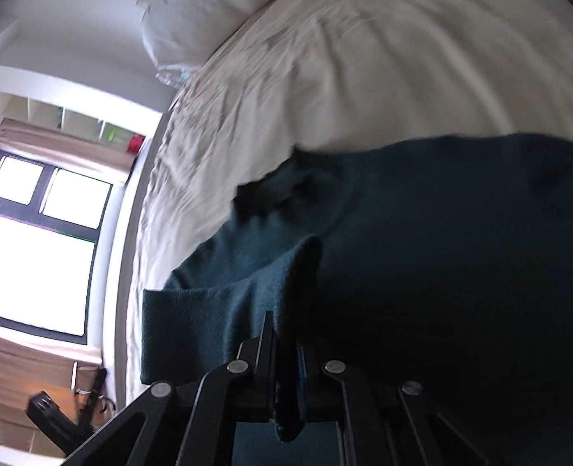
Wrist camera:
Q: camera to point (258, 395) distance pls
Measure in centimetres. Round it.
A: 7 centimetres
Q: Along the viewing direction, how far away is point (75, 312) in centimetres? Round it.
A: 155 centimetres
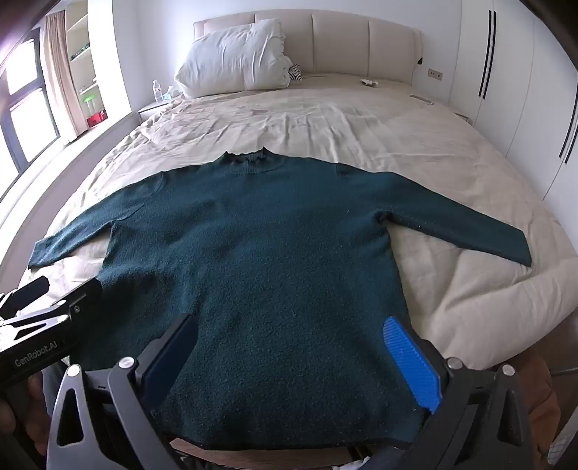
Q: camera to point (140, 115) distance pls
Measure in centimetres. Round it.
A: 146 centimetres
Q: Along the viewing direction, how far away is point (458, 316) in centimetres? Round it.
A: 21 centimetres
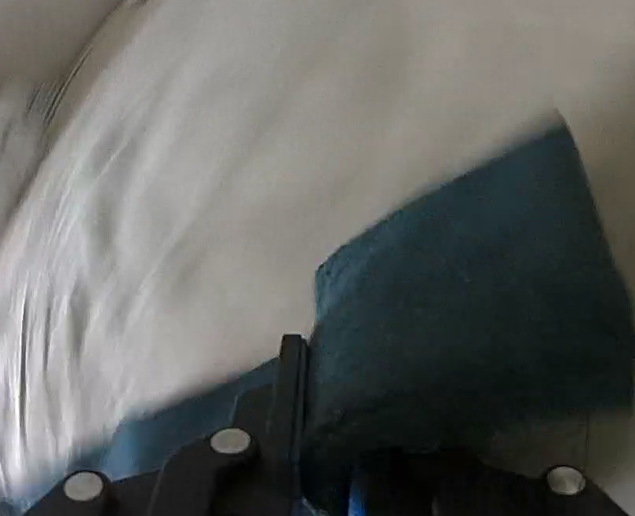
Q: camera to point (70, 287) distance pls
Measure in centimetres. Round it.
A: 49 centimetres
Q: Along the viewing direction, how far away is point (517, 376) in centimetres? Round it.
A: 8 centimetres
